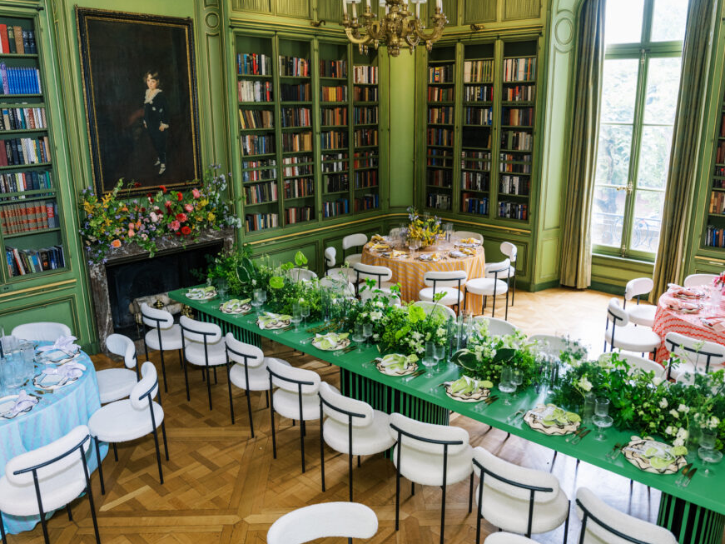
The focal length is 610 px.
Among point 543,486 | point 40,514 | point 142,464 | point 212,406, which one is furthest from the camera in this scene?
point 212,406

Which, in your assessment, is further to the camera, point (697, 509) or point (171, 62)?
point (171, 62)

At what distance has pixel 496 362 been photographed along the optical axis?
13.4ft

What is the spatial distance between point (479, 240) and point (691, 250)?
2.63 m

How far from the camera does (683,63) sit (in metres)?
7.46

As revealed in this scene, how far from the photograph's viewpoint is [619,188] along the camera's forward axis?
8.50 meters

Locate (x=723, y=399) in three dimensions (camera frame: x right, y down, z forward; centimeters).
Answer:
(201, 71, 332)

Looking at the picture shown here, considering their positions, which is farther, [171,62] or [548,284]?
[548,284]

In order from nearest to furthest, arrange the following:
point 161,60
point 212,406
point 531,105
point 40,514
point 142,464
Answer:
1. point 40,514
2. point 142,464
3. point 212,406
4. point 161,60
5. point 531,105

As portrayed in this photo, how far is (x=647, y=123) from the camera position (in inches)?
320

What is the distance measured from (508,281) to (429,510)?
4959mm

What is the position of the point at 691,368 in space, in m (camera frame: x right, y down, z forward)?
(2.82, 0.83, 5.12)

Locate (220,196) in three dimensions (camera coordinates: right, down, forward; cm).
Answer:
(-178, -95, 771)

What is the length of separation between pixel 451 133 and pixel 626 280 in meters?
3.39

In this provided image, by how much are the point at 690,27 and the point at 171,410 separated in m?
7.35

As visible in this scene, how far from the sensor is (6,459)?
154 inches

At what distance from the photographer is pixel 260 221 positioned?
27.1ft

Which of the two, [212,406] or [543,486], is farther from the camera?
[212,406]

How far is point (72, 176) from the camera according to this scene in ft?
20.9

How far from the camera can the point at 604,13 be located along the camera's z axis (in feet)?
26.3

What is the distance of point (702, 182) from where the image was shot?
23.8ft

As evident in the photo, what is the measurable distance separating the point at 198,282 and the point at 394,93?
13.7 ft

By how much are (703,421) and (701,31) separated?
6.00 metres
